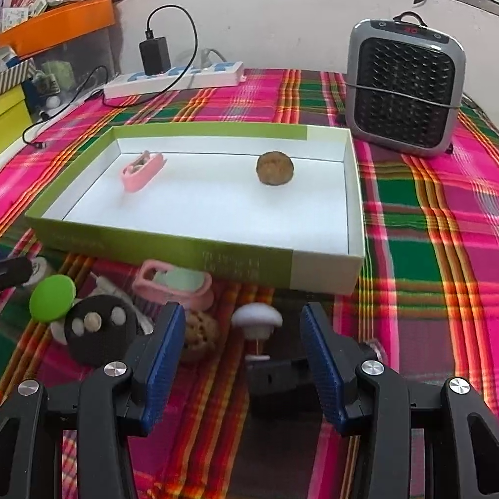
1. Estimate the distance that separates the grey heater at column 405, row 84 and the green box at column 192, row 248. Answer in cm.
23.5 cm
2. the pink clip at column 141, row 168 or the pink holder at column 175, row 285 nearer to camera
the pink holder
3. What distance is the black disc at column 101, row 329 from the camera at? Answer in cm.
14.7 cm
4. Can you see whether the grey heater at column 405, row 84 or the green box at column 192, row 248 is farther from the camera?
the grey heater
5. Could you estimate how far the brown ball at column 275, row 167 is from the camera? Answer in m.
0.233 m
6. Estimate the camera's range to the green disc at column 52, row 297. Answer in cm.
14.8 cm
